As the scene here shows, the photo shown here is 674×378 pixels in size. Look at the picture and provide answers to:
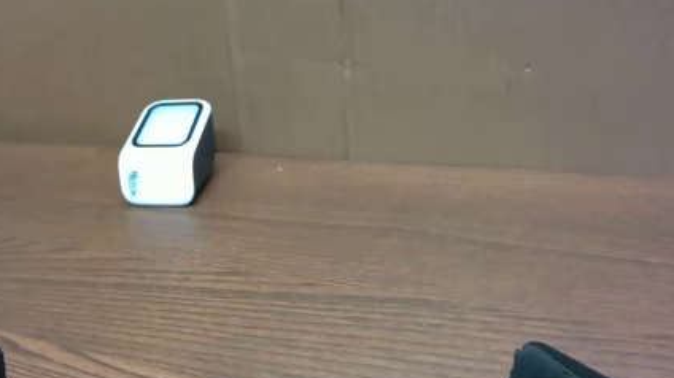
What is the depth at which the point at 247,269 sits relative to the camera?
1.475 ft

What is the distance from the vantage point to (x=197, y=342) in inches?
14.46

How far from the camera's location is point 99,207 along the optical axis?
0.56 m

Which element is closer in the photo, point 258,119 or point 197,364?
point 197,364

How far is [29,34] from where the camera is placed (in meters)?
0.72

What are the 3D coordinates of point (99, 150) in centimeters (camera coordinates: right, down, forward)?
(-35.8, -5.8, 73.5)

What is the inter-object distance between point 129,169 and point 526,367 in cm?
52.2

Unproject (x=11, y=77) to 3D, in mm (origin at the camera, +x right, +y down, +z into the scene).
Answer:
(-525, -182, 765)

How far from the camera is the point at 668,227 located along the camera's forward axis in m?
0.49

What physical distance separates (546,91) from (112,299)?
0.47 m

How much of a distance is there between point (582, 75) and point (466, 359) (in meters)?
0.34

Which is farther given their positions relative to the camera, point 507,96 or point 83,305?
point 507,96

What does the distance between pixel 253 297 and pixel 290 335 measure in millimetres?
55

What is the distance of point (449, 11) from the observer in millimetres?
554

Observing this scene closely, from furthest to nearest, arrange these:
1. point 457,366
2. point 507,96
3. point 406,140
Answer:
point 406,140, point 507,96, point 457,366

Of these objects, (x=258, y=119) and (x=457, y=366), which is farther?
(x=258, y=119)

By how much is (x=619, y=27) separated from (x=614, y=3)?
0.02m

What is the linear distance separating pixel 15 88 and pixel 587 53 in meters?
0.80

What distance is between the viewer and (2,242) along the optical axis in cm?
50.1

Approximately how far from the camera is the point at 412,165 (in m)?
0.63

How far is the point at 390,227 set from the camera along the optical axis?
504mm

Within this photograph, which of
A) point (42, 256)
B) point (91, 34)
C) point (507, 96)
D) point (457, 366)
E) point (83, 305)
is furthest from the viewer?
point (91, 34)

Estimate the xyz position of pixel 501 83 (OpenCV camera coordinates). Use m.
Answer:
(0.172, -0.113, 0.574)
